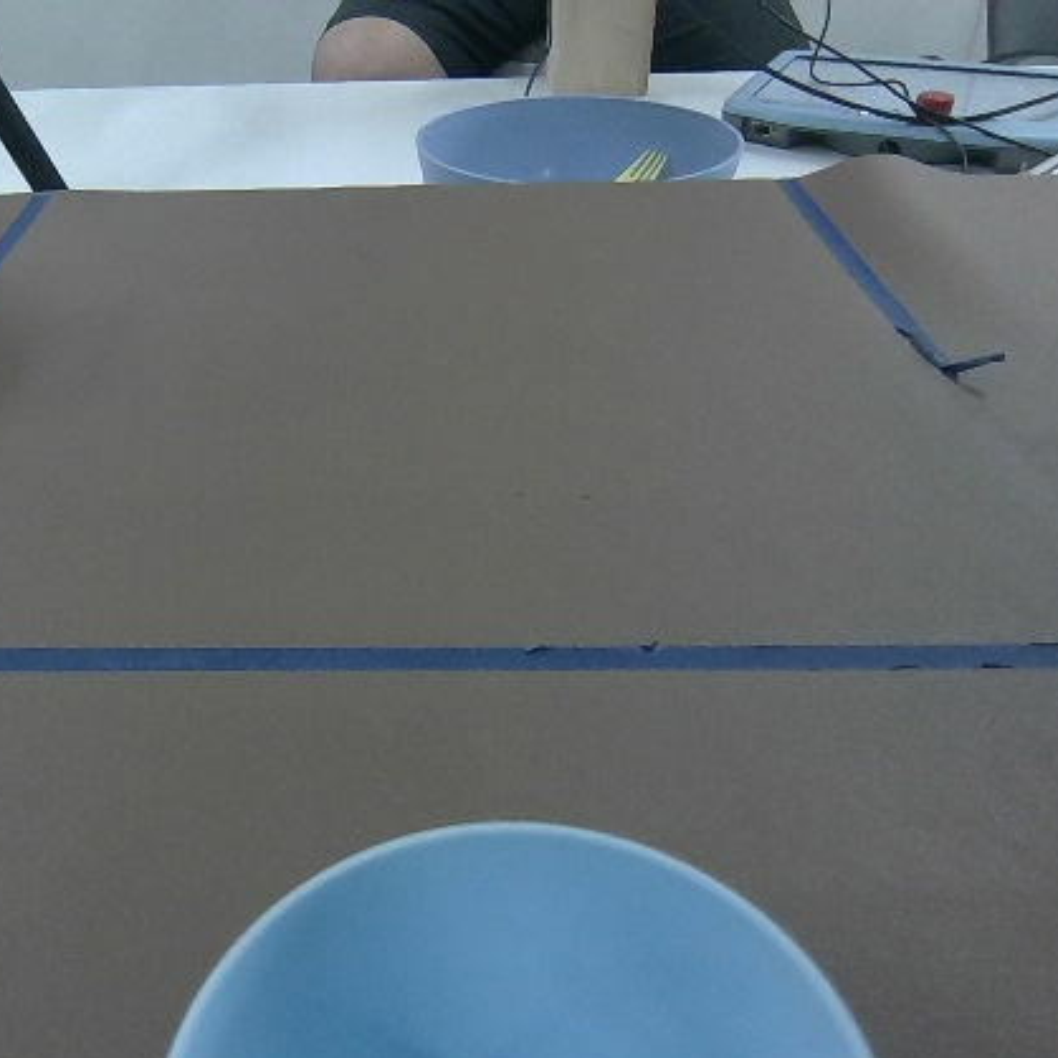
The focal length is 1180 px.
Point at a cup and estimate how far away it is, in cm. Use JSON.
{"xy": [517, 1039], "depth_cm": 17.2}
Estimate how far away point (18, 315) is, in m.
0.516
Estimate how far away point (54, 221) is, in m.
0.611
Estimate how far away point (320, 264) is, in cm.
55.2
